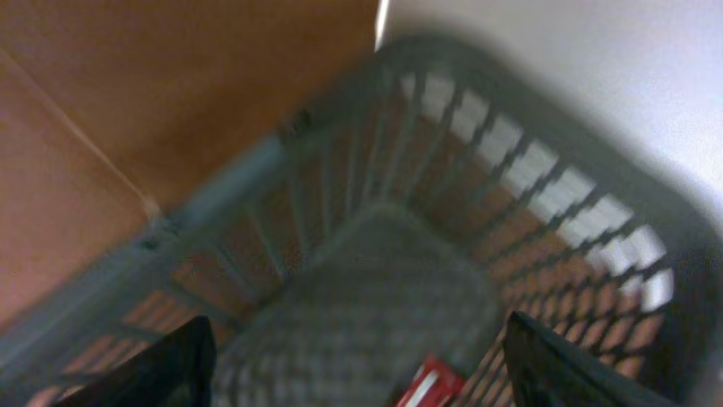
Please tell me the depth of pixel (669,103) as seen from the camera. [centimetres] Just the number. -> 35.3
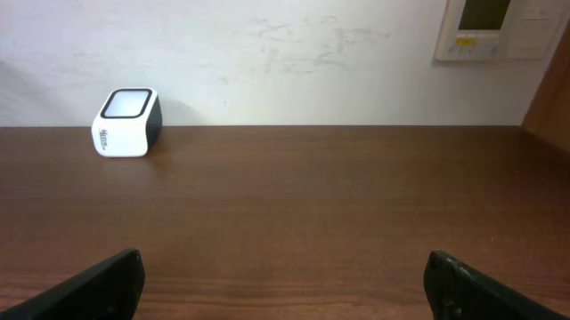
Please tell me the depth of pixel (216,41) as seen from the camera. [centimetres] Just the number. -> 55.4
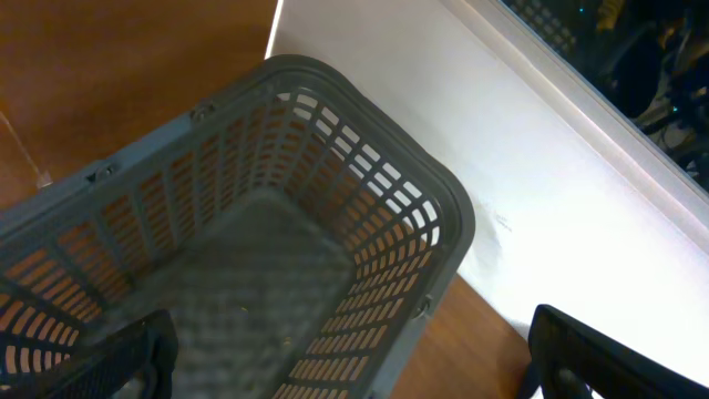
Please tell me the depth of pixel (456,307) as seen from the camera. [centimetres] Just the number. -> 69.8
